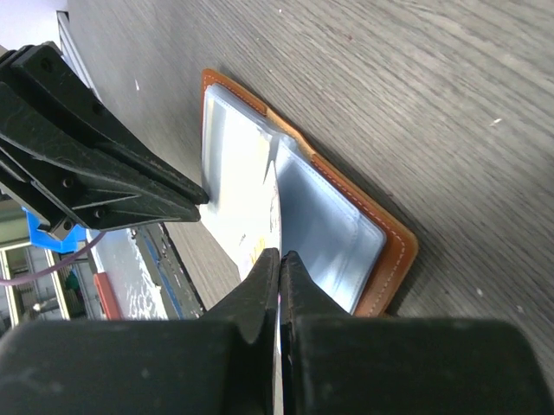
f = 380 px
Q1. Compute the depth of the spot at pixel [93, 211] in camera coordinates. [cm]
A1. around 23.9 centimetres

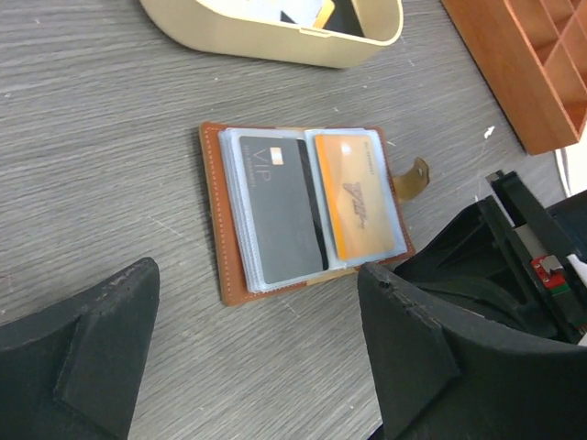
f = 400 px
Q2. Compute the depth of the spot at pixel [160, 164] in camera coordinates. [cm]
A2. around 20.9 centimetres

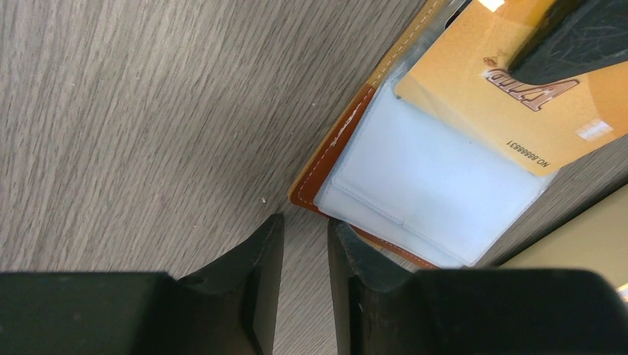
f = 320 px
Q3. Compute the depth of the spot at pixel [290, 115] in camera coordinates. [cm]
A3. around 12.5 centimetres

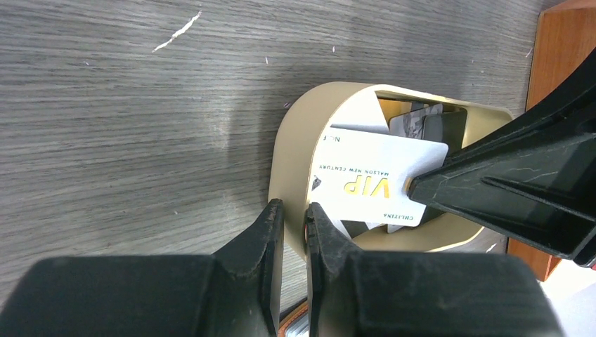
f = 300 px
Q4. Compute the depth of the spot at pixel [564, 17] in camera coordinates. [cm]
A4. around 28.0 centimetres

